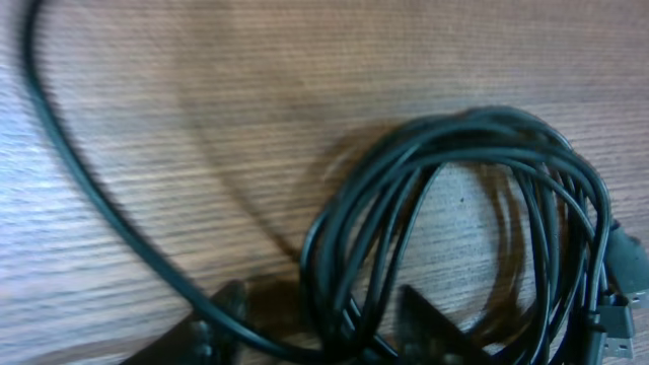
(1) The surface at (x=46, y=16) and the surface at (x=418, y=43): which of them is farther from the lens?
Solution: surface at (x=418, y=43)
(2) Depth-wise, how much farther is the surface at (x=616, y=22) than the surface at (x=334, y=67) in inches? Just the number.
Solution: 1.5
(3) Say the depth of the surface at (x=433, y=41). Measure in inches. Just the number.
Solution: 4.9
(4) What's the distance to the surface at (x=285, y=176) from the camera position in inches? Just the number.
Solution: 4.3
